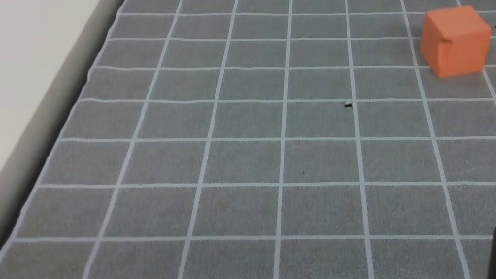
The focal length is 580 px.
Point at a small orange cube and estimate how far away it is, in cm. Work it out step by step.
Pixel: (455, 40)
Edges: (421, 45), (491, 37)
Size in pixels = sqrt((491 - 421)**2 + (45 - 37)**2) = 70 px
Actual size ~ 5.2 cm
Distance from the camera = focal length * actual size / size in pixels = 580 * 5.2 / 70 = 43.1 cm
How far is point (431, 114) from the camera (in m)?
0.405
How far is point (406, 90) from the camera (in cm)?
42.5
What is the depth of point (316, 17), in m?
0.502
